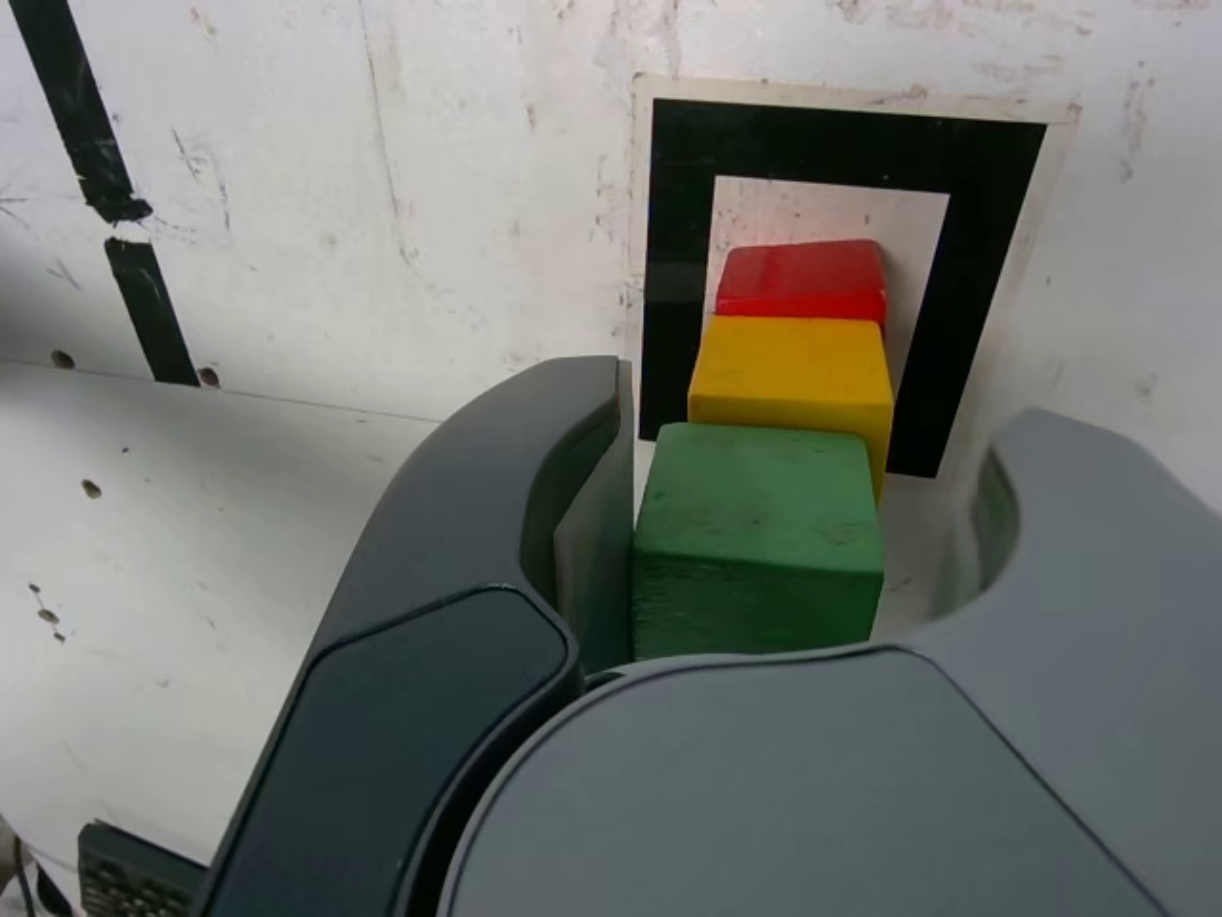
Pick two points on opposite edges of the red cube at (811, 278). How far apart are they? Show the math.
True size ≈ 4.3 cm
Edges: (723, 268), (886, 288)
Size in pixels = √((886 - 723)² + (288 - 268)²) = 164 px
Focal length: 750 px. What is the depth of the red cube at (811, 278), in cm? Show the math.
Depth = focal length · true size / size in pixels = 750 · 4.3 / 164 = 19.7 cm
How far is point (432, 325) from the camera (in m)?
0.25
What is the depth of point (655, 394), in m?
0.24
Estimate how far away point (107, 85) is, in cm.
22.3
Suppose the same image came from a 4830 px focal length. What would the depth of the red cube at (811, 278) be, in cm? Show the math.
Depth = focal length · true size / size in pixels = 4830 · 4.3 / 164 = 126.6 cm
